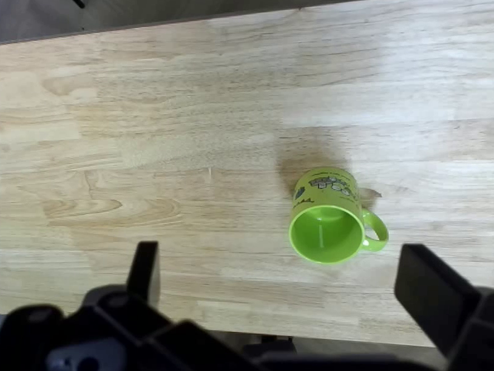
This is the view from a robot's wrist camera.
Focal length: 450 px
gripper opening for the lime-green mug at (329, 217) - 3.7 inches
estimated depth of the lime-green mug at (329, 217) - 23.6 inches
